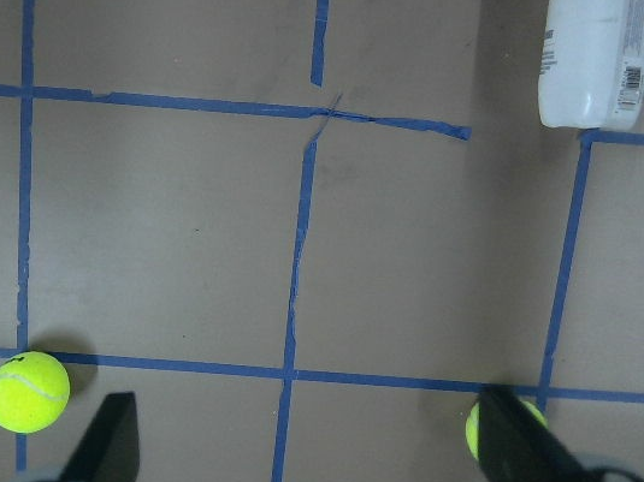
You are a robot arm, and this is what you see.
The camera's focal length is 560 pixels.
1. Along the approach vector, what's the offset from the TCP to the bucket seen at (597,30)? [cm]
Still 26 centimetres.
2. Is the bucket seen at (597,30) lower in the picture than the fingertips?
No.
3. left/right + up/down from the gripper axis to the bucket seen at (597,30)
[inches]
To line the gripper up with the bucket seen at (597,30) in its own frame, it should move 9 inches to the right and 6 inches up.
